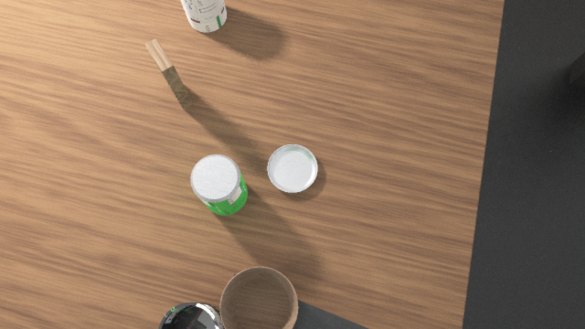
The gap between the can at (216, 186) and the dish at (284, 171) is 41 millimeters.
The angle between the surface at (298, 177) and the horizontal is 0°.
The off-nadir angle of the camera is 17°.
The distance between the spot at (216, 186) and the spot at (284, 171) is 154 millimeters.
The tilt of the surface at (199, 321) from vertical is 90°.
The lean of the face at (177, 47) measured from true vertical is 90°.
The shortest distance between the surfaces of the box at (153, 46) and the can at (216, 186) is 140 millimeters.
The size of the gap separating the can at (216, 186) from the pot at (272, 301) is 100 millimeters.
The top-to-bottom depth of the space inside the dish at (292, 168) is 10 millimeters.
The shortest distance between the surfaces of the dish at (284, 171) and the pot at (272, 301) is 137 millimeters.
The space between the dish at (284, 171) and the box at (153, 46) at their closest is 175 millimeters.
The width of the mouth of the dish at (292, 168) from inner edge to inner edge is 83 millimeters.
